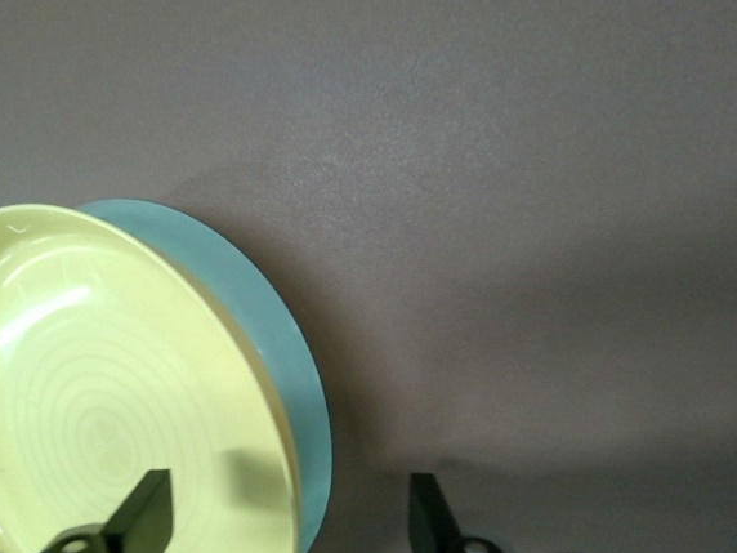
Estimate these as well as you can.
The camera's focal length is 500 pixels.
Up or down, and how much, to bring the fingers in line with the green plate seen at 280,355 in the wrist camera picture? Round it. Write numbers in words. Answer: Up: four centimetres.
